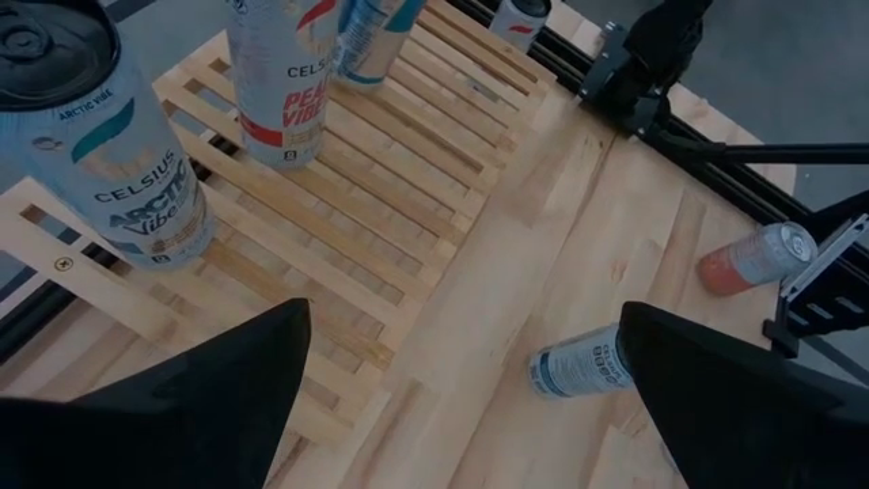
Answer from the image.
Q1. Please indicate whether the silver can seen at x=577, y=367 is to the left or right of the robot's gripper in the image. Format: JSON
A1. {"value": "right"}

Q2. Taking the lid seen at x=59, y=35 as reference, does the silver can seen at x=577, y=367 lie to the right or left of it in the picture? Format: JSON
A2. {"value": "right"}

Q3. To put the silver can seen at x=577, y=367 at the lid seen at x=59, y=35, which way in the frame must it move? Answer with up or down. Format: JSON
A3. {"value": "up"}

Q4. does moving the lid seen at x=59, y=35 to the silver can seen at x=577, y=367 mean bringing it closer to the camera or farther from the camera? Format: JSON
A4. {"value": "farther"}

